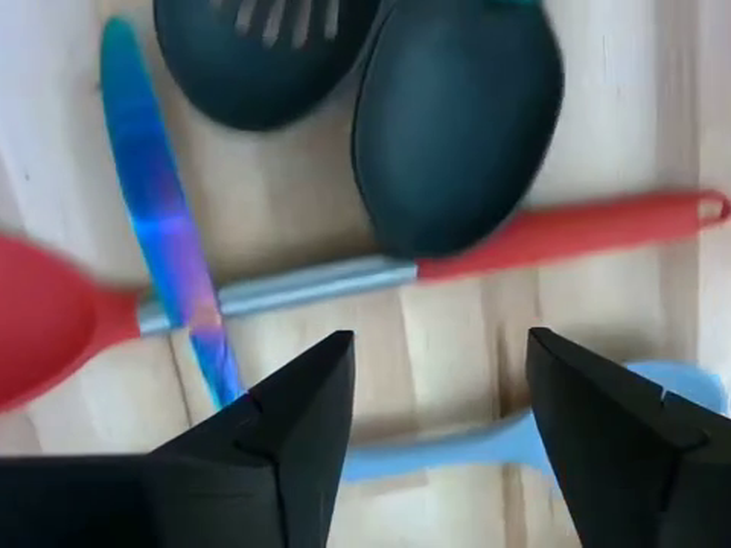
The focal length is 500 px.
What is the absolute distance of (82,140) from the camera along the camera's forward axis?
7.29 inches

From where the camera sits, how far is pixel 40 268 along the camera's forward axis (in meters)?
0.188

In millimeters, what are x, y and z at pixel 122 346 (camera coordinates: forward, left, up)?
(203, 95, -28)

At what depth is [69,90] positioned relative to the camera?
0.594 feet

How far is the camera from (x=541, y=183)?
0.191 metres

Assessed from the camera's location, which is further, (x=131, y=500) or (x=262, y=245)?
(x=262, y=245)

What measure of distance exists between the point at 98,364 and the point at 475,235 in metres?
0.156

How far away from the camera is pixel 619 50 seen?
0.180 meters

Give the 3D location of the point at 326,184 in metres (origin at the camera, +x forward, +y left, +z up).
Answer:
(0.190, 0.014, 0.034)

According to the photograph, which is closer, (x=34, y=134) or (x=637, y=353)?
(x=34, y=134)

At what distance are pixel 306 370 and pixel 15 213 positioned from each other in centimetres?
16.2

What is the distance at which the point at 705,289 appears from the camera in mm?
202

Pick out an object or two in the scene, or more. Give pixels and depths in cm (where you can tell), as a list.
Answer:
- black slotted spoon [264, 54]: 16.5 cm
- pale blue utensil [530, 434]
- red spoon [5, 323]: 18.5 cm
- blue iridescent knife [162, 229]

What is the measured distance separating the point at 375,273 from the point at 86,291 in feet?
0.347

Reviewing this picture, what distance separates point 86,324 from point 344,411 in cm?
13.3

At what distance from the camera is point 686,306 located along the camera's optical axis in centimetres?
20.4

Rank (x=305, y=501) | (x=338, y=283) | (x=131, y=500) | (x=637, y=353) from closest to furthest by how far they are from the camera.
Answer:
(x=131, y=500) < (x=305, y=501) < (x=338, y=283) < (x=637, y=353)

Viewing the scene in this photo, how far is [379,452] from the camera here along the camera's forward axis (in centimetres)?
20.5
